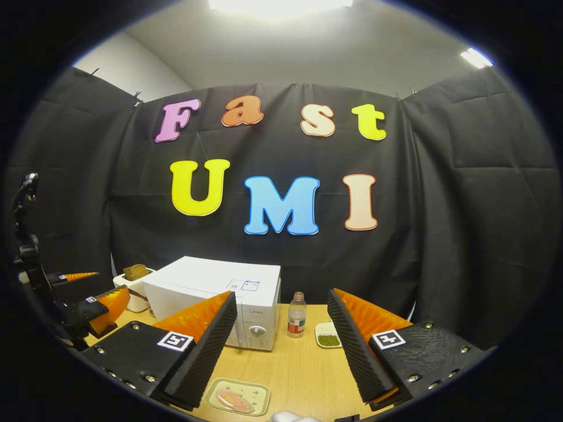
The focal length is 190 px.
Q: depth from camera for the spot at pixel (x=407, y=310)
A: Looks like 69.1 cm.
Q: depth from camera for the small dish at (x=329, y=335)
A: Looks like 47.9 cm.
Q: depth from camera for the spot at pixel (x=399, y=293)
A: Looks like 72.0 cm.
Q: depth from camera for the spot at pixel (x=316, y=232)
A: Looks like 82.8 cm.
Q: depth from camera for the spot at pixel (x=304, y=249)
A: Looks like 82.5 cm.
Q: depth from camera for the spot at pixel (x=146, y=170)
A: Looks like 80.2 cm.
